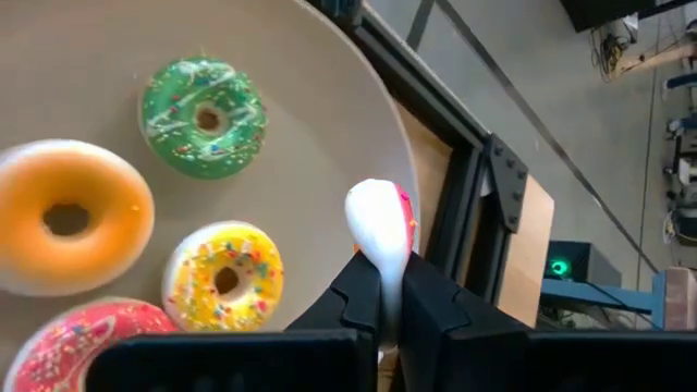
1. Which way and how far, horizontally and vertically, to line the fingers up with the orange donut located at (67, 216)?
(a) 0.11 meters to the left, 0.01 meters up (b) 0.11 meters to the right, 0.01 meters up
a
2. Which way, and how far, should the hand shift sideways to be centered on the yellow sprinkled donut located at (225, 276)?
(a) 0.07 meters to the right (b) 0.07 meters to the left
b
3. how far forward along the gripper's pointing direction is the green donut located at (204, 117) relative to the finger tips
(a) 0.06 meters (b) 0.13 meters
a
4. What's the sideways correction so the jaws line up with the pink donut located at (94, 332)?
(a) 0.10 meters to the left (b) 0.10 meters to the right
a
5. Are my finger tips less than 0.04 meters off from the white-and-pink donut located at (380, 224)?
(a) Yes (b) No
a
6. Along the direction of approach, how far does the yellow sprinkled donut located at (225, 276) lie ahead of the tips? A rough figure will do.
0.04 meters
